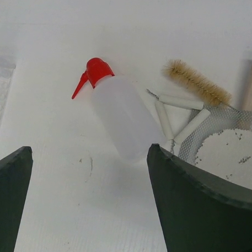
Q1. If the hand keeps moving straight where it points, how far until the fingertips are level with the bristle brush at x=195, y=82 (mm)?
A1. 151 mm forward.

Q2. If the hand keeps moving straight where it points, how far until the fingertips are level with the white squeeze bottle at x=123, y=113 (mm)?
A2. 111 mm forward.

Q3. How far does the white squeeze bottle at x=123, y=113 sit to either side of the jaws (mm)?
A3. It's 39 mm right.

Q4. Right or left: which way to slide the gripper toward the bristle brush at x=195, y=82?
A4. Right, that's it.

